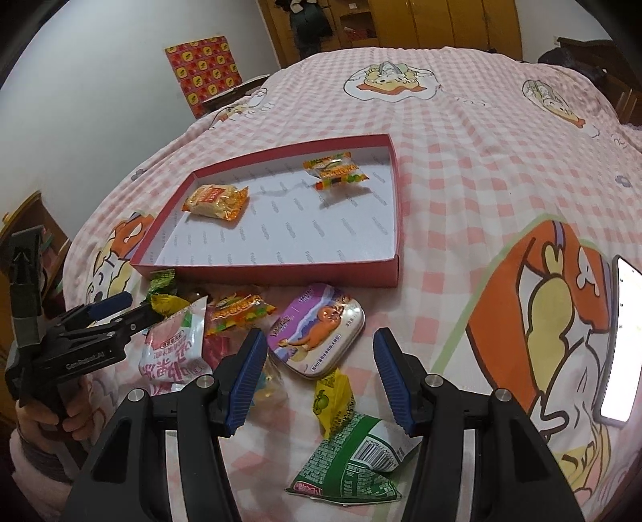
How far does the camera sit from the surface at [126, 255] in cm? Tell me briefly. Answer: About 27.7 centimetres.
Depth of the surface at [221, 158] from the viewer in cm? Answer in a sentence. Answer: The camera is 38.6 centimetres from the surface at [221, 158].
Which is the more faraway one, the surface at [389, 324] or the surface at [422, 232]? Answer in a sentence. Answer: It would be the surface at [422, 232].
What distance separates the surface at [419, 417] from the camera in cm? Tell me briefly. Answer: 6.3 centimetres.
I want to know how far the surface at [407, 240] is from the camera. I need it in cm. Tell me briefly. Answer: 18.4 centimetres.
